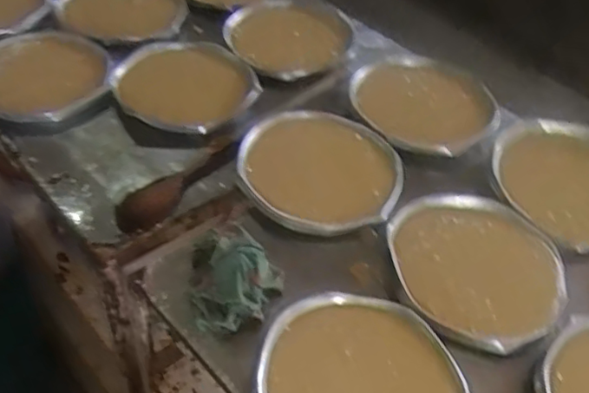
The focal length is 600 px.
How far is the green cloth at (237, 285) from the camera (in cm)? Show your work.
Edges: (234, 223), (234, 334)
Physical size: about 11.8 cm
Apparent size = 334 - 223 = 111 px
Distance from the camera = focal length * physical size / apparent size = 600 * 11.8 / 111 = 63.8 cm
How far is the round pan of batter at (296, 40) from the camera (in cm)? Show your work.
Edges: (223, 28), (349, 48)
Physical size: about 19.9 cm
Apparent size = sqrt((349 - 223)^2 + (48 - 28)^2) = 128 px
Distance from the camera = focal length * physical size / apparent size = 600 * 19.9 / 128 = 93.3 cm
